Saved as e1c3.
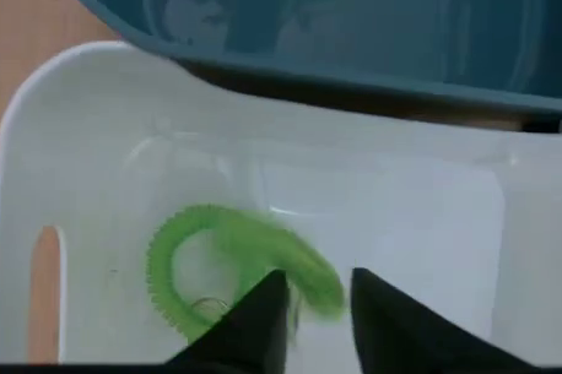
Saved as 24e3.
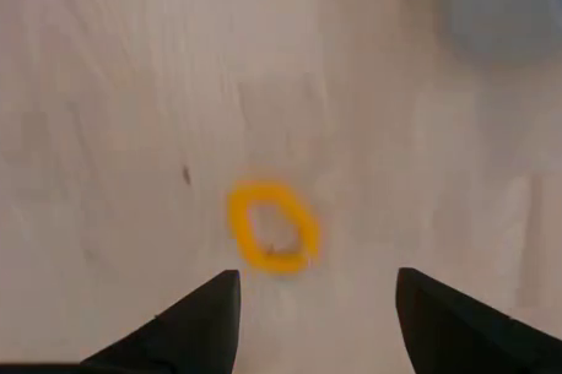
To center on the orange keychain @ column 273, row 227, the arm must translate left.
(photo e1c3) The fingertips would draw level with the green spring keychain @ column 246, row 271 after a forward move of 46 mm.
